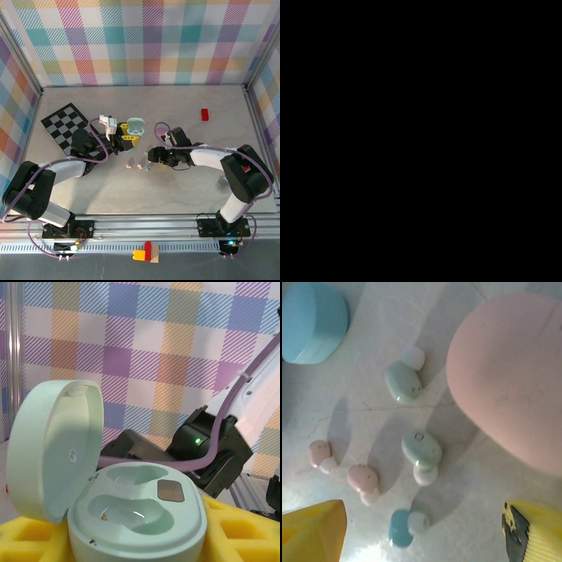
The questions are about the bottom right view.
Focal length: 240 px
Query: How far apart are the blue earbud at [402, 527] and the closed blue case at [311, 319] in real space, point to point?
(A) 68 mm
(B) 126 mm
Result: (B)
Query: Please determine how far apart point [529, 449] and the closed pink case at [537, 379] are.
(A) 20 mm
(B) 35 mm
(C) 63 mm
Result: (A)
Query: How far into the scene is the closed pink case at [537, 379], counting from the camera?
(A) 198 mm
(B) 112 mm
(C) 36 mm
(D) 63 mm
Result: (D)
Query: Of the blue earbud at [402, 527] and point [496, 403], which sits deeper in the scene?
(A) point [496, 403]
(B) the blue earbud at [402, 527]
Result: (B)
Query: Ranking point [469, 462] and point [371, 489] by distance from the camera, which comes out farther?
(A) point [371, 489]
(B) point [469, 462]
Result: (A)
